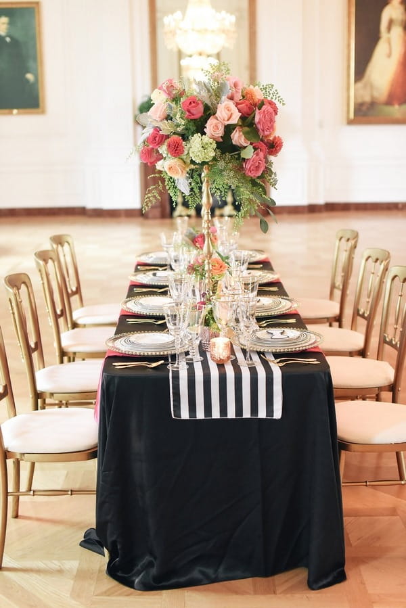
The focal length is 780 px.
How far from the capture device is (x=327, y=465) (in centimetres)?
259

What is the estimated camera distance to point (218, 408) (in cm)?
256

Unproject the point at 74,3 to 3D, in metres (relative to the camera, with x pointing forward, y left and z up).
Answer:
(12.30, 2.03, 4.76)

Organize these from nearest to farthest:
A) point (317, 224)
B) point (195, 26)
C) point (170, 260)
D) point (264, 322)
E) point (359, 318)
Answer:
point (264, 322) → point (170, 260) → point (359, 318) → point (195, 26) → point (317, 224)

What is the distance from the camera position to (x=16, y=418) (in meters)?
3.02

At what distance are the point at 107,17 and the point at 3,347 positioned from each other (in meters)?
9.93

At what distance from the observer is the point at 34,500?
3385mm

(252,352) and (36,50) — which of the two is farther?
(36,50)

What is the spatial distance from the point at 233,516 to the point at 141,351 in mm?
657

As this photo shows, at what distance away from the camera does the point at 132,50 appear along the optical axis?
12039mm

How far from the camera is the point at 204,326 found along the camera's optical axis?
9.47 ft

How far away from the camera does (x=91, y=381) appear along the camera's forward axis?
340 centimetres

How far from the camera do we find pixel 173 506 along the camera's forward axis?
2.66 m

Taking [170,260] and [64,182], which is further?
[64,182]

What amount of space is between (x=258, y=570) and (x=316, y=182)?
10611 mm

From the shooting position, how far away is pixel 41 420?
2.97 meters

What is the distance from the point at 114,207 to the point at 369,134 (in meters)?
4.38

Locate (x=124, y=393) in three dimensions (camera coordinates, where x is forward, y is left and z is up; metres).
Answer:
(2.57, 0.26, -0.30)

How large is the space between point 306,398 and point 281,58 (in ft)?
34.3

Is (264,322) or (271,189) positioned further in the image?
(271,189)

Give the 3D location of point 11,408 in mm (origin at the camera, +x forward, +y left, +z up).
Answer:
(3180, 785, -427)

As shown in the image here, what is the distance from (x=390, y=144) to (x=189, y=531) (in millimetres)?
11208

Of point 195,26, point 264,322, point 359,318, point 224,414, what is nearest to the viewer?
point 224,414
